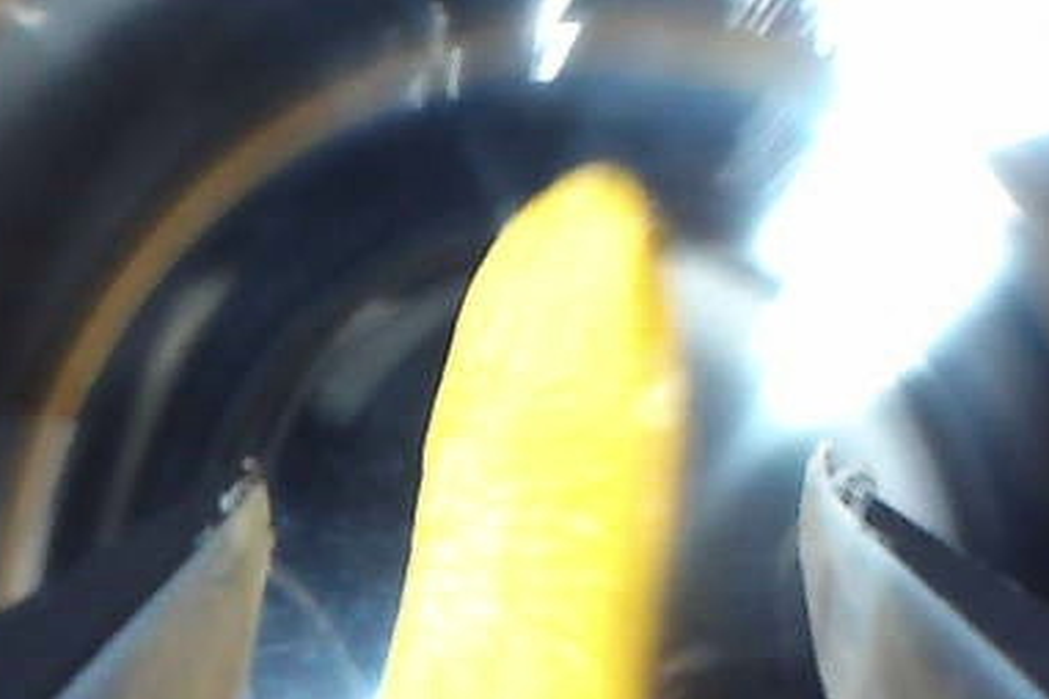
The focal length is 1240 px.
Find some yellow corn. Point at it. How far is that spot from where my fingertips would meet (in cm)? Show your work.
Where the fingertips would meet: at (563, 555), depth: about 12.3 cm
Yellow corn: at (546, 510), depth: about 17.0 cm
Ahead = object depth - fingertip depth = 17.0 - 12.3 = 4.7 cm
Right of the fingertips: about -0.2 cm
Down from the fingertips: about 0.5 cm
Straight-line distance = sqrt(ahead^2 + right^2 + down^2) = sqrt(4.7^2 + (-0.2)^2 + 0.5^2) = 4.7 cm
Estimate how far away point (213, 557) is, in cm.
9.7
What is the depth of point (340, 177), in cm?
21.6
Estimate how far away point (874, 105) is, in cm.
19.7
